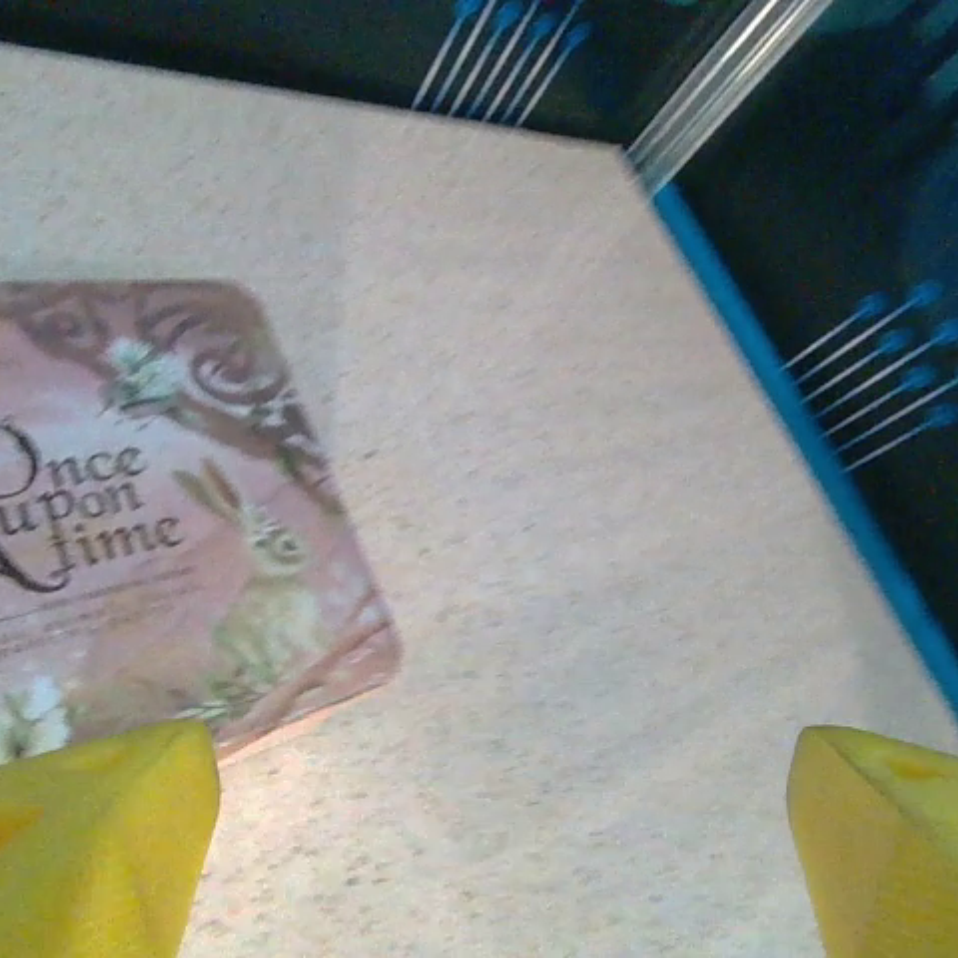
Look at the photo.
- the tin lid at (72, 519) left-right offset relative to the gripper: left by 13.6 centimetres
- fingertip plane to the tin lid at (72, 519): 14.1 centimetres
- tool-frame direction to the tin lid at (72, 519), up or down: down
